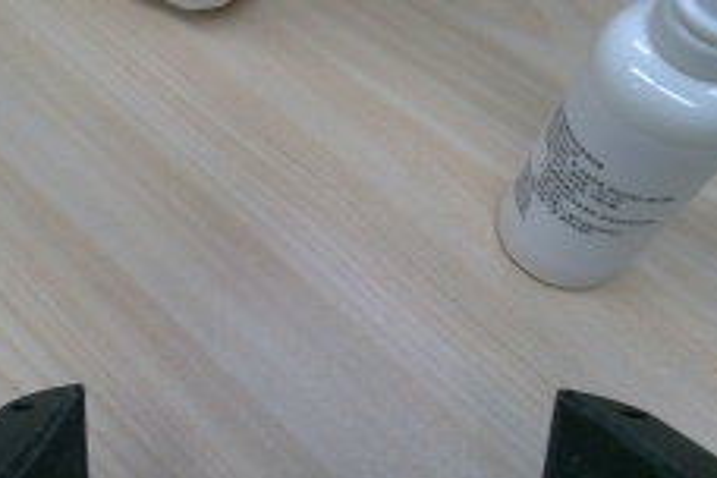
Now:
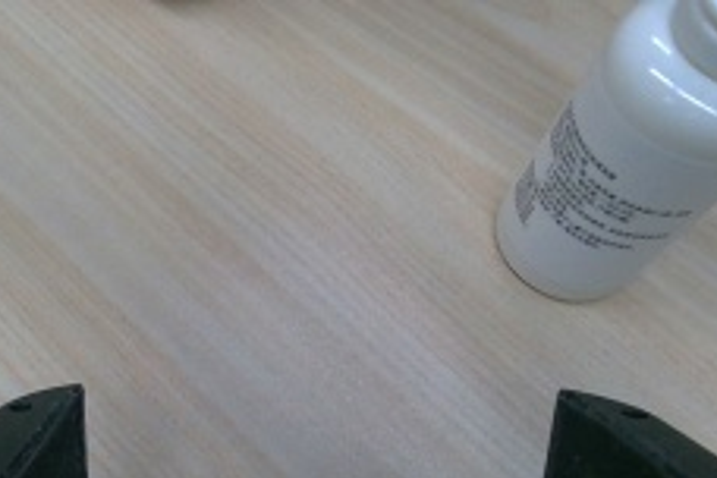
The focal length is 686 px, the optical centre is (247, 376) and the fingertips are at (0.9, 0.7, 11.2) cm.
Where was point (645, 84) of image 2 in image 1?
[628, 81]
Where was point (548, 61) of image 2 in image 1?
[545, 72]
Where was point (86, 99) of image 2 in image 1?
[118, 108]
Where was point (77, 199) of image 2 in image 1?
[109, 198]
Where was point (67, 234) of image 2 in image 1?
[101, 228]
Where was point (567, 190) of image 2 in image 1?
[561, 181]
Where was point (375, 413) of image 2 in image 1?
[386, 390]
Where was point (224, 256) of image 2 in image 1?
[246, 248]
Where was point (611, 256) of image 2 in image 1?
[604, 243]
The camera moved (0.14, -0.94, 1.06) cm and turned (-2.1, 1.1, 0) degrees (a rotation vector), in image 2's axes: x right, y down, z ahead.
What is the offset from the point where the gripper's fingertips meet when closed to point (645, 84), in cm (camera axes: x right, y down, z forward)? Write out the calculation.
Same point in image 1: (628, 81)
Lens distortion: small
With the camera's turn undone = (628, 81) rotated by (2.1, -1.1, 0) degrees = (617, 54)
Shift in y = 54 - 84 = -30 px
Pixels from centre = 54 - 376 = -322 px
Depth = (focal length * move down - pixels from centre * move ahead) / shift = (686 * (-0.94) - (-322) * 1.06) / (-30) = (-644.84 - (-341.32)) / (-30) = -303.52 / (-30) = 10.1 cm
Right of the camera = (x - centre x) * depth / focal length = (645 - 247) * 10.1 / 686 = 5.9 cm
Down from the camera = (y - centre y) * depth / focal length = (84 - 376) * 10.1 / 686 = -4.3 cm
From the fingertips = (right, down, depth) - fingertips = (5.9, -4.3, 10.1) - (0.9, 0.7, 11.2) = (5.0, -5.0, -1.1) cm
If I closed now, would that point be between the fingertips? no
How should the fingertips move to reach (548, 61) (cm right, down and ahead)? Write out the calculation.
Same point in image 1: (545, 72)
Lens distortion: small
With the camera's turn undone = (545, 72) rotated by (2.1, -1.1, 0) degrees = (534, 44)
Shift in y = 44 - 61 = -17 px
Pixels from centre = 44 - 376 = -332 px
Depth = (focal length * move down - pixels from centre * move ahead) / shift = (686 * (-0.94) - (-332) * 1.06) / (-17) = (-644.84 - (-351.92)) / (-17) = -292.92 / (-17) = 17.2 cm
Right of the camera = (x - centre x) * depth / focal length = (548 - 247) * 17.2 / 686 = 7.5 cm
Down from the camera = (y - centre y) * depth / focal length = (61 - 376) * 17.2 / 686 = -7.9 cm
From the fingertips = (right, down, depth) - fingertips = (7.5, -7.9, 17.2) - (0.9, 0.7, 11.2) = (6.6, -8.6, 6.0) cm
If I closed now, would that point be between the fingertips? no
